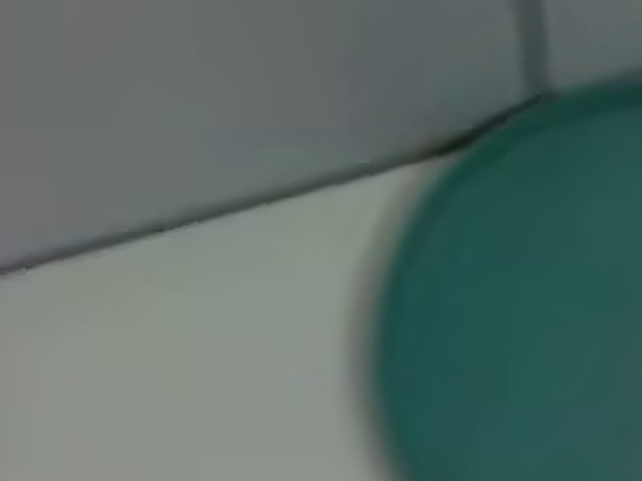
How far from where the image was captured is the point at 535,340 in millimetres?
510

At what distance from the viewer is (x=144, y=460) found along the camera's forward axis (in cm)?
52.9

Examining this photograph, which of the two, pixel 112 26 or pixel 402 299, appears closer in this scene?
pixel 112 26

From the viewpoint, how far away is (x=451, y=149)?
0.553 metres

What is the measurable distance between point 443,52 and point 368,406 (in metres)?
0.142

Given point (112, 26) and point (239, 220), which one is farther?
point (239, 220)

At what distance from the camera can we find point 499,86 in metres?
0.525

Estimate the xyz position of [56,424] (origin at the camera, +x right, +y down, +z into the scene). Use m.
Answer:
(-0.109, 0.075, 0.541)

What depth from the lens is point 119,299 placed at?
55.2cm

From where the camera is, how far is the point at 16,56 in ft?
1.423

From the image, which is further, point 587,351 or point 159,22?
point 587,351

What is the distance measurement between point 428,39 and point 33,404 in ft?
0.731

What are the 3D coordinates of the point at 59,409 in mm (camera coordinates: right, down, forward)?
(-108, 70, 542)

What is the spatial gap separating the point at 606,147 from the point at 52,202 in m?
0.226

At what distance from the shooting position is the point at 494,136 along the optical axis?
20.75 inches

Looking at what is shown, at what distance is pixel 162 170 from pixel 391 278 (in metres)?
0.102

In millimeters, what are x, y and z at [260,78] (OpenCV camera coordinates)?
(-22, -60, 479)

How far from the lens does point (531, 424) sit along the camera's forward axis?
50.1 cm

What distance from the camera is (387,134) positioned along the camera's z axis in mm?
539

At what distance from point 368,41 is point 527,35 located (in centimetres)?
6.5

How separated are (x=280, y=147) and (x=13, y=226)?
116 millimetres
